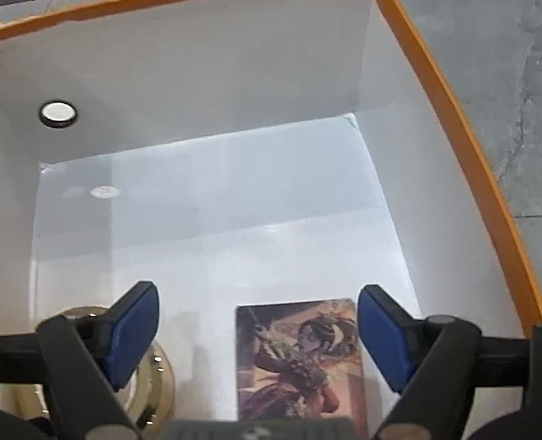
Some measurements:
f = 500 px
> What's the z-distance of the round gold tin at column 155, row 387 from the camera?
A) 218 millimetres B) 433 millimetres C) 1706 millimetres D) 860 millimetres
A)
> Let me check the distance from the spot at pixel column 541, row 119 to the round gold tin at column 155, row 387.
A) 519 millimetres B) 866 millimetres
B)
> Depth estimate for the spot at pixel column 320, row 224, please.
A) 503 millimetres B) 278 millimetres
B)
